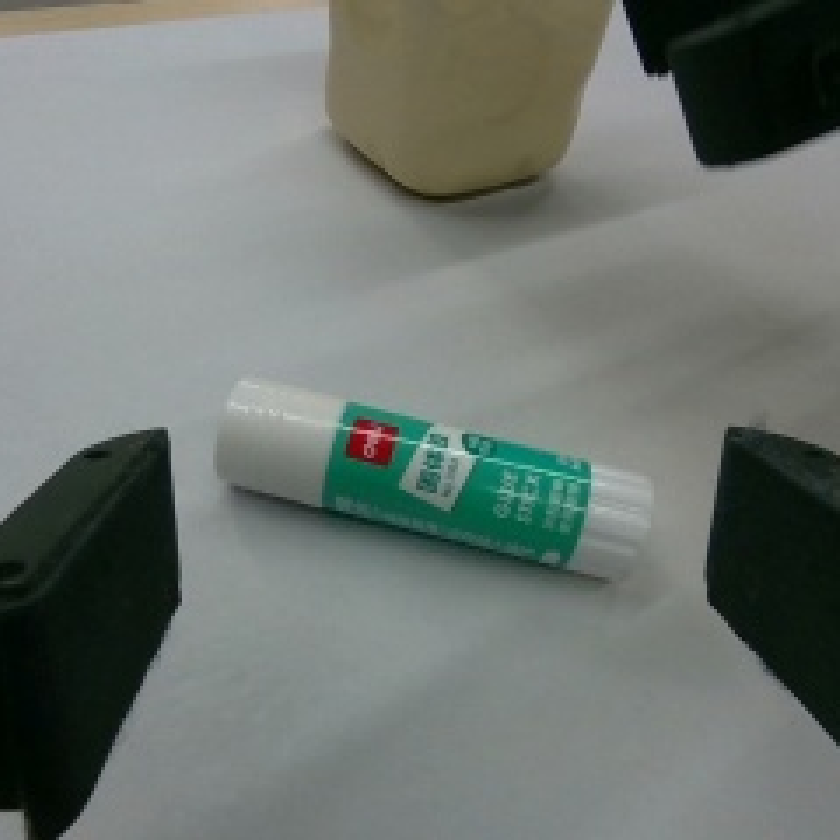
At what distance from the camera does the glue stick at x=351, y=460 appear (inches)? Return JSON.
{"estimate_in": 6.6}
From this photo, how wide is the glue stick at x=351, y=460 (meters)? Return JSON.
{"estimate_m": 0.023}
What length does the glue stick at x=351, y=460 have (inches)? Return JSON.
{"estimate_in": 3.8}
